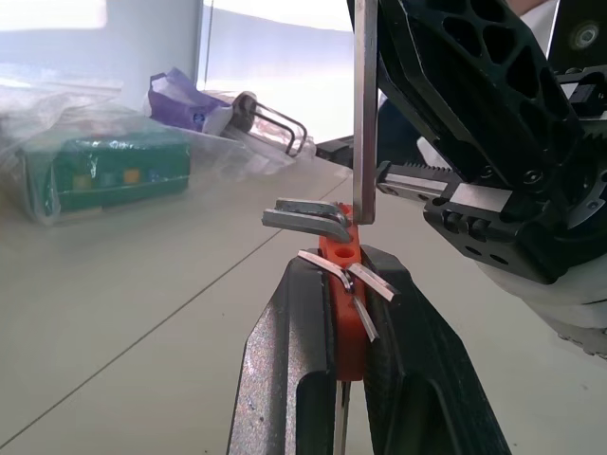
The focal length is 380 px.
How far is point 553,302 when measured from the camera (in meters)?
0.125

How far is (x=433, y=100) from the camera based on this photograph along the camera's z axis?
8.2 centimetres

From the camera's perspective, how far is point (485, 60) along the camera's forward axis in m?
0.075

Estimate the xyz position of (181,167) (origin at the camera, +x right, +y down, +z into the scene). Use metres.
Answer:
(-0.160, -0.082, 0.494)

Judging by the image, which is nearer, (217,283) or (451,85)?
(451,85)

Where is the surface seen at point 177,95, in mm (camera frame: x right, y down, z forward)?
(-207, -222, 616)

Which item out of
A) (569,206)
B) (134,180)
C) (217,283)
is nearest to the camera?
(569,206)

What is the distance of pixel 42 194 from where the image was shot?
1.229ft

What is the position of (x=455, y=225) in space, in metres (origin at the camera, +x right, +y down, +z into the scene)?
(0.045, -0.001, 0.111)

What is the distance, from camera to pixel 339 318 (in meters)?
0.072

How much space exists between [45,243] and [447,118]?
395 mm

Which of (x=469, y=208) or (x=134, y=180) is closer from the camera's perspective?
(x=469, y=208)

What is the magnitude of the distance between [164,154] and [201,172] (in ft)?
0.263

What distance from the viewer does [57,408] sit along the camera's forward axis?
22.6 centimetres

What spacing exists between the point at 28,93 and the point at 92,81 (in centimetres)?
6.9

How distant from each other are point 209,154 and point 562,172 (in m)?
0.492

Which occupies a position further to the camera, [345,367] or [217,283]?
[217,283]

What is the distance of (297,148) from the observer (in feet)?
2.345

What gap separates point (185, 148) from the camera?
0.490 meters

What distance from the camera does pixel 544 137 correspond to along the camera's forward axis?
8.7 cm

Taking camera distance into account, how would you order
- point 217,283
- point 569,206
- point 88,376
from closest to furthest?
point 569,206
point 88,376
point 217,283

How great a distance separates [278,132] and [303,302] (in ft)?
2.071

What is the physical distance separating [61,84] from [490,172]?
0.510 metres
